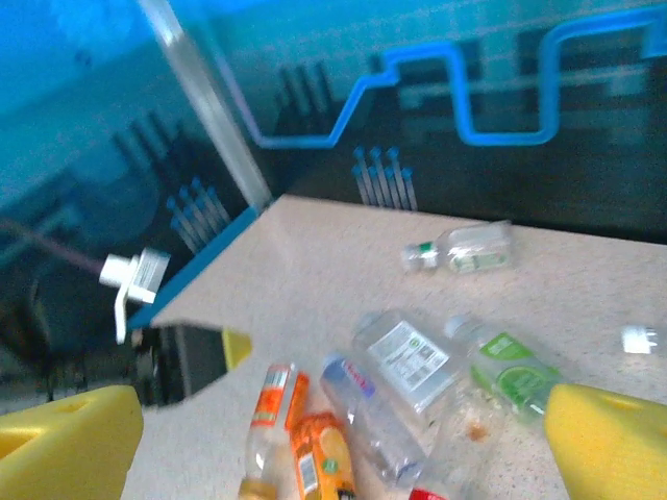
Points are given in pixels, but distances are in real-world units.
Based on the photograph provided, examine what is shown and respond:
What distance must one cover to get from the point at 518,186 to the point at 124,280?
550 mm

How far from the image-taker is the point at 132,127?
0.784 meters

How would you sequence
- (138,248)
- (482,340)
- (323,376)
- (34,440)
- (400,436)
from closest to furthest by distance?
(34,440)
(400,436)
(482,340)
(323,376)
(138,248)

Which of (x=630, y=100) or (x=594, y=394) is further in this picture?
(x=630, y=100)

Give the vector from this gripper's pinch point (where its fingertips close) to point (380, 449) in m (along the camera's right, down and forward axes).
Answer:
(0.046, 0.168, 0.328)

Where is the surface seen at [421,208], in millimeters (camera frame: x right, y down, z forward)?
(162, -85, 764)

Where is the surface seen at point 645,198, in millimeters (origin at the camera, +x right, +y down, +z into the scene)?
(406, -73, 528)

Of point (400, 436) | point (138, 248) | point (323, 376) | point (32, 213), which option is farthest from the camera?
point (138, 248)

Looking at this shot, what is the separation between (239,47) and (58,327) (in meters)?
0.614

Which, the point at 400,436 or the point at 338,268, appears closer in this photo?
the point at 400,436

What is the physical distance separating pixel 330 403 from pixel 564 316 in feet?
1.027

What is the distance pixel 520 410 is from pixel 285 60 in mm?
648

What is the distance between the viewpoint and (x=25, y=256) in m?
0.682

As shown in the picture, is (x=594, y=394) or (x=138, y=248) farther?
(x=138, y=248)

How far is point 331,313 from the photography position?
64.9 centimetres

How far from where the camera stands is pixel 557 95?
507mm

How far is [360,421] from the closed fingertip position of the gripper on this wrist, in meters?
0.384

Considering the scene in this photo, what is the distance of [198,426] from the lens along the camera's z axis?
0.569m

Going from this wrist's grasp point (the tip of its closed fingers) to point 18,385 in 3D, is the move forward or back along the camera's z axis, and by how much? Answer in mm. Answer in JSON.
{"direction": "forward", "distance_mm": 202}

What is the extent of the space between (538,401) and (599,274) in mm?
242

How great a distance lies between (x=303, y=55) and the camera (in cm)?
68.5

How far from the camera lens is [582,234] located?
0.601 meters

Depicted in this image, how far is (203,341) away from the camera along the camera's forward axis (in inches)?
12.43

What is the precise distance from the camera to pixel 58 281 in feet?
2.383

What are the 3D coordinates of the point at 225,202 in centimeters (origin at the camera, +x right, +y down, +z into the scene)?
(-26.2, -12.4, 97.7)

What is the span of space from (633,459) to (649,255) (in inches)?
23.42

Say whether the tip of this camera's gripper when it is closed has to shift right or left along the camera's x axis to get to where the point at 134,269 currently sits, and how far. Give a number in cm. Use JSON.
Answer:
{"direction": "left", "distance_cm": 17.5}
